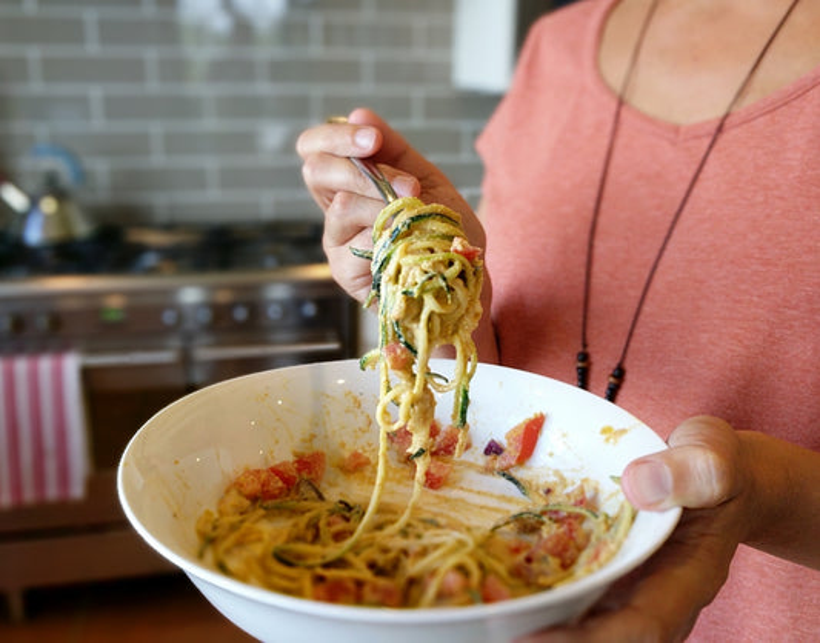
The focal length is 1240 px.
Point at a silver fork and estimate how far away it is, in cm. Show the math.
Pixel: (370, 169)
Edges: (333, 116), (393, 200)
Span in pixels = √((393 − 333)² + (200 − 116)²) = 103 px
Physical span ≈ 4.3 cm
Distance = focal length × physical span / span in pixels = 1240 × 4.3 / 103 = 51.8 cm
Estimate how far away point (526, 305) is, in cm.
59.3
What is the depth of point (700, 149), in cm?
56.0
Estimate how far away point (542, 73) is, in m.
0.651
